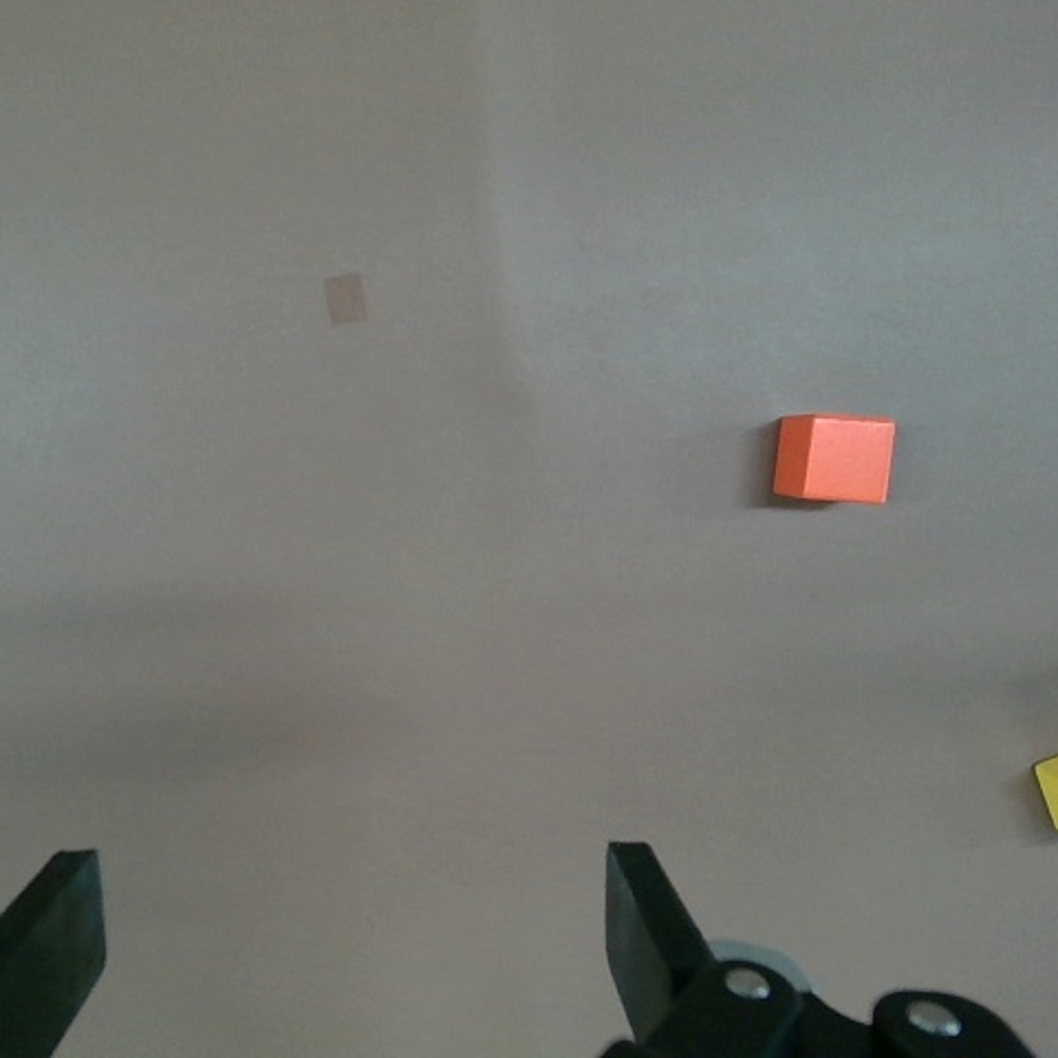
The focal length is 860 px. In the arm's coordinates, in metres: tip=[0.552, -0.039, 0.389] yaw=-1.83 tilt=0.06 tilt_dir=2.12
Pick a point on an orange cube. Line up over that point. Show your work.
Orange cube: at (834, 457)
Going straight down, the gripper lands at: (422, 555)
Error right in the picture ≈ 0.240 m
Error up in the picture ≈ 0.062 m
Picture right, in the arm's axes = (cos(yaw), sin(yaw)) = (cos(-1.83), sin(-1.83)) = (-0.256, -0.967)
Picture up, in the arm's axes = (-sin(yaw), cos(yaw)) = (0.967, -0.256)
Move = error right × picture right + error up × picture up = 0.240 × (-0.256, -0.967) + 0.062 × (0.967, -0.256) = (-0.001, -0.248) m
Goal = tip + move = (0.552, -0.039) + (-0.001, -0.248) = (0.551, -0.287) m
Distance to move = √((-0.001)² + (-0.248)²) = 0.248 m
Lined up before moving (within 0.02 m)? 0.248 ≥ 0.02, so no
